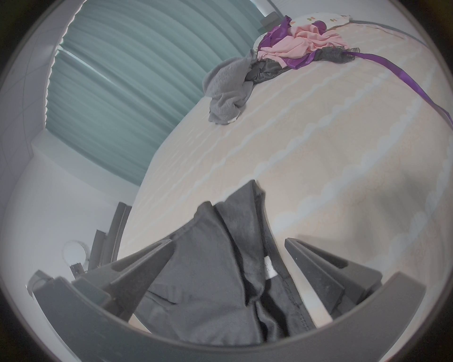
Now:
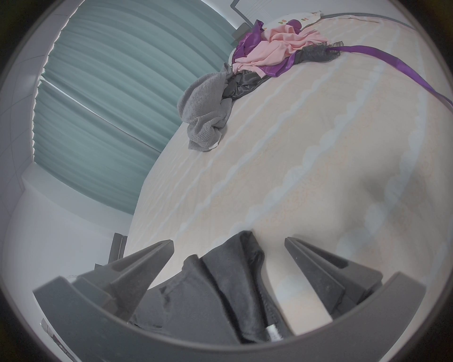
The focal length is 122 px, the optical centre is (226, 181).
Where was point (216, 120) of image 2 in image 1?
[237, 99]
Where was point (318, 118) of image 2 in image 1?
[321, 105]
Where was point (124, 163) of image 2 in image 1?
[137, 134]
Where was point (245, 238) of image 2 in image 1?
[252, 183]
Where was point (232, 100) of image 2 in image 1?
[253, 83]
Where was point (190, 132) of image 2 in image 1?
[213, 105]
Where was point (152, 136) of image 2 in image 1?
[168, 111]
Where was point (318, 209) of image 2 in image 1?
[309, 164]
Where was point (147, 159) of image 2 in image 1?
[160, 132]
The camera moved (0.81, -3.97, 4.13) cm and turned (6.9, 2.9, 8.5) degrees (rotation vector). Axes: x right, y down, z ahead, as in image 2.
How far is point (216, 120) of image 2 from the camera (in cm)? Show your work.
Same point in image 1: (237, 99)
Lens distortion: too large to triangulate
Depth: about 26.4 cm
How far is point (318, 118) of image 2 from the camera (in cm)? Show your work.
Same point in image 1: (321, 105)
Lens distortion: too large to triangulate
Depth: about 11.2 cm
